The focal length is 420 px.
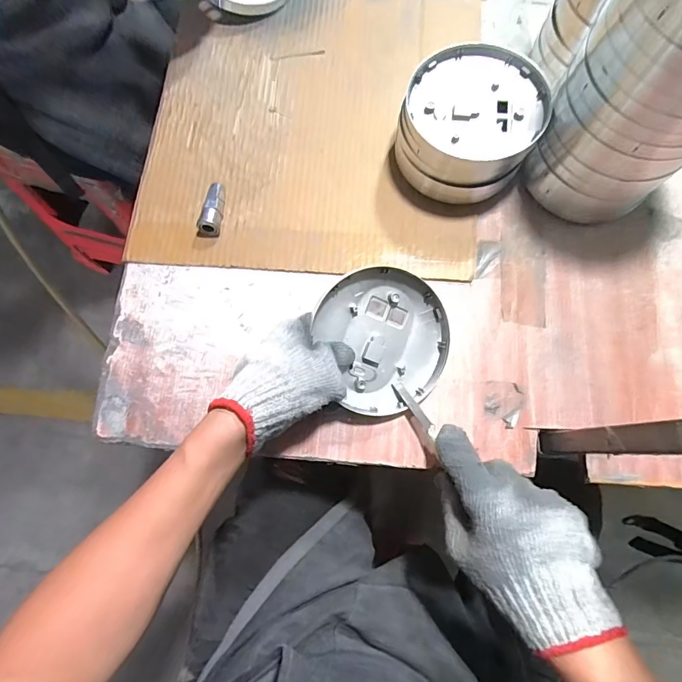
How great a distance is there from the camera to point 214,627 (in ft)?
1.400

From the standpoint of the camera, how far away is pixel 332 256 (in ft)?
1.472

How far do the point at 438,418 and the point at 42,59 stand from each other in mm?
656

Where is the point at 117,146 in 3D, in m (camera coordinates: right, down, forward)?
(-0.324, -0.283, 0.612)

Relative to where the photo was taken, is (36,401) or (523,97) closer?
(523,97)

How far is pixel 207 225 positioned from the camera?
17.44 inches

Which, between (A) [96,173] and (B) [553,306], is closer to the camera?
(B) [553,306]

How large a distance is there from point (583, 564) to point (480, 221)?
0.331m

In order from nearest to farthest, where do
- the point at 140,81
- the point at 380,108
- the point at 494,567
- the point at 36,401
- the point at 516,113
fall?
1. the point at 494,567
2. the point at 516,113
3. the point at 380,108
4. the point at 140,81
5. the point at 36,401

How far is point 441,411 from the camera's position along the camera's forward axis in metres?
0.409

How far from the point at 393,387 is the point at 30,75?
1.963ft

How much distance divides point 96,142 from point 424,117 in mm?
478

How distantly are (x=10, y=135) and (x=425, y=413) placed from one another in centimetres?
66.8

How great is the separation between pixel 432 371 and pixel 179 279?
0.927 feet

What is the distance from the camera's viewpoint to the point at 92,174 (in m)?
0.652

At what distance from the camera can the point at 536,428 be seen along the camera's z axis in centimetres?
40.5

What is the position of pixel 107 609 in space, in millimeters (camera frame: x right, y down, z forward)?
(-160, 184, 288)

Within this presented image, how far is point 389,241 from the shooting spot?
0.450 m

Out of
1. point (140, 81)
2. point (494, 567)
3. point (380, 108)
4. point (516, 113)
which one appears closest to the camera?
point (494, 567)

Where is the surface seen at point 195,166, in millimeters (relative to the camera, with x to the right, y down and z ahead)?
(-164, -198, 477)

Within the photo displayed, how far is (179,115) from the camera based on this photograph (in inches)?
19.43

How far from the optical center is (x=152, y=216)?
1.511 ft

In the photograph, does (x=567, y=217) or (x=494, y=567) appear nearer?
(x=494, y=567)
